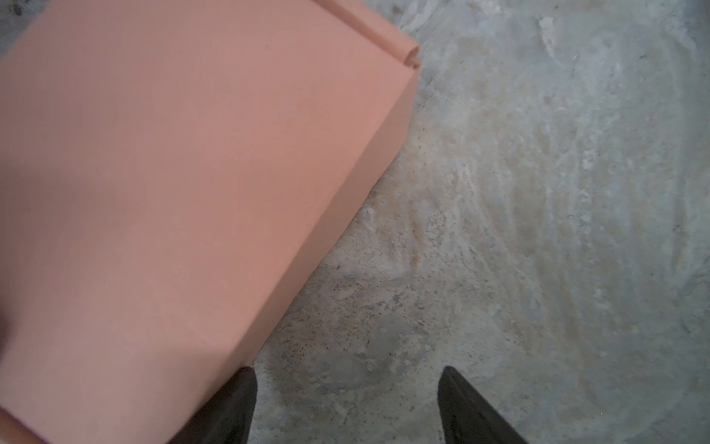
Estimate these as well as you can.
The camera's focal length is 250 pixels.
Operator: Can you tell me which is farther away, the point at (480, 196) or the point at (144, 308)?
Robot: point at (480, 196)
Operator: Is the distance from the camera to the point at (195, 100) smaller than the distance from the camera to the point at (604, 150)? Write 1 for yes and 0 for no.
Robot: 1
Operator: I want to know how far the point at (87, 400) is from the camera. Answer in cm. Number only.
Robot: 6.7
